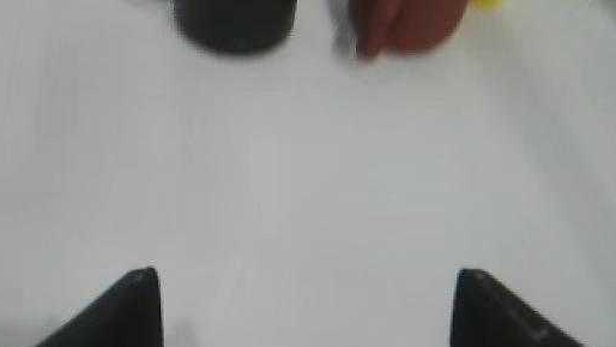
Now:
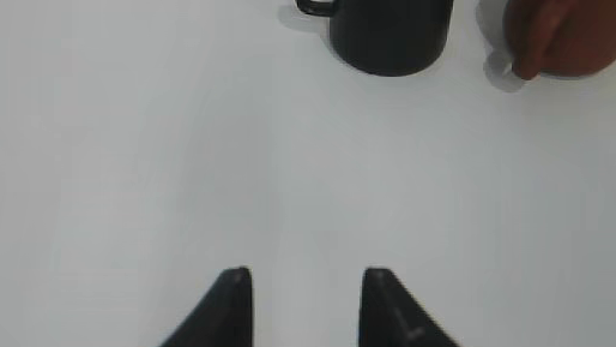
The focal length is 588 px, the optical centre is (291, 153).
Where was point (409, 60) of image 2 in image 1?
[257, 40]
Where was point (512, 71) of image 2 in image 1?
[357, 51]
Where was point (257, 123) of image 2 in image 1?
[97, 113]
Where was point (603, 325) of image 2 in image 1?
[438, 298]
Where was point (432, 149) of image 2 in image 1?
[282, 135]
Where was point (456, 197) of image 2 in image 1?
[306, 183]
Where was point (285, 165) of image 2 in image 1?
[131, 159]
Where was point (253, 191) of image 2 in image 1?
[96, 191]
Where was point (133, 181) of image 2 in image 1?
out of view
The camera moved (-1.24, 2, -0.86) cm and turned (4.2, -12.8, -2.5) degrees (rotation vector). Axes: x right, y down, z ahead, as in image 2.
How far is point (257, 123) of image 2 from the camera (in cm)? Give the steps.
In image 1: (97, 113)
Lens distortion: small
Without the rotation = (97, 113) rotated by (-4.2, 12.8, 2.5) degrees = (236, 152)
Shift in y = 152 - 123 = 29 px
Pixels from centre = 152 - 153 = -1 px
Depth = (focal length * move down - pixels from centre * move ahead) / shift = (588 * 2 - (-1) * (-0.86)) / 29 = (1176 - 0.86) / 29 = 1175.14 / 29 = 40.5 cm
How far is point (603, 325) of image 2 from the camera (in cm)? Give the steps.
In image 1: (438, 298)
Lens distortion: small
Without the rotation = (438, 298) rotated by (-4.2, 12.8, 2.5) degrees = (585, 370)
Shift in y = 370 - 325 = 45 px
Pixels from centre = 370 - 153 = 217 px
Depth = (focal length * move down - pixels from centre * move ahead) / shift = (588 * 2 - 217 * (-0.86)) / 45 = (1176 - (-186.62)) / 45 = 1362.62 / 45 = 30.3 cm
